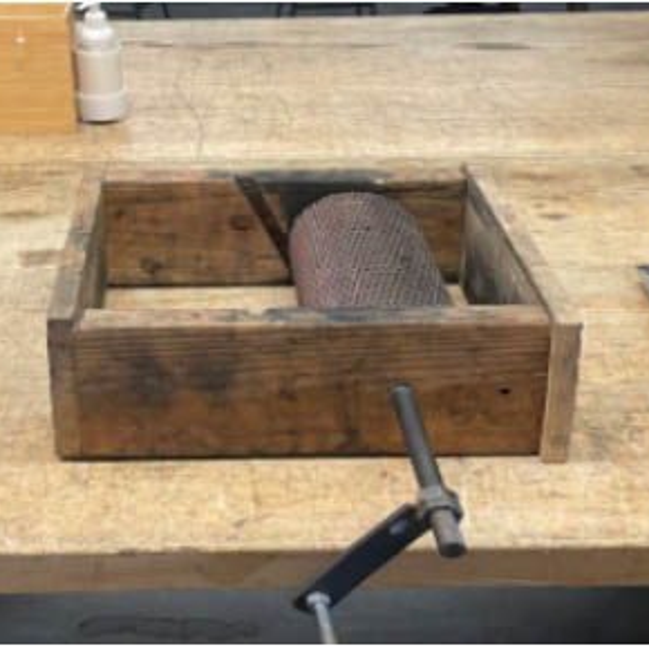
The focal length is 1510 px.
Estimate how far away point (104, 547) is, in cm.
108.6
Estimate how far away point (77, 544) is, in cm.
108.7
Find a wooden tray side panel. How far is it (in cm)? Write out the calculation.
Location: (305, 379)
Endpoints: (77, 383), (542, 374)
Apparent size = √((542 - 77)² + (383 - 374)²) = 465 px
Real size ≈ 35.7 cm
Distance from the camera = focal length · real size / apparent size = 1510 · 35.7 / 465 = 115.9 cm
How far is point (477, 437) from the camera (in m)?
1.188
